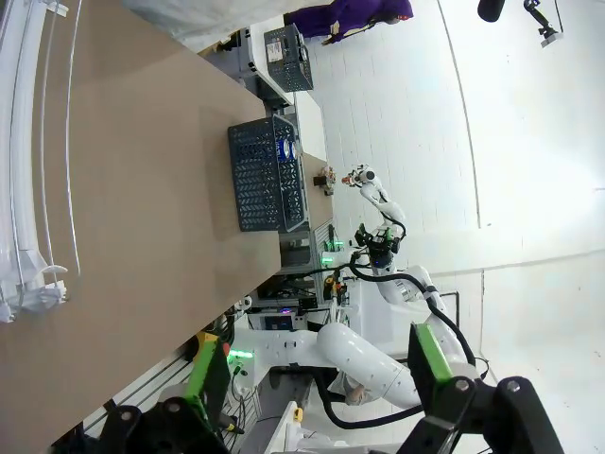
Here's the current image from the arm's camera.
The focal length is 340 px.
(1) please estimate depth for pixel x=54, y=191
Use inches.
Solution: ~13 in.
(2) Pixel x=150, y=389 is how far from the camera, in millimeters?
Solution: ~645 mm.
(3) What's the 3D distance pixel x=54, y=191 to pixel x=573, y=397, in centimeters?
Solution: ~450 cm.
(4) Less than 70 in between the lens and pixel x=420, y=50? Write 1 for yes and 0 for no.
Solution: 0
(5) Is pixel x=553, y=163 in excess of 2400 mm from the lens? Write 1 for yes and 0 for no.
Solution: 1
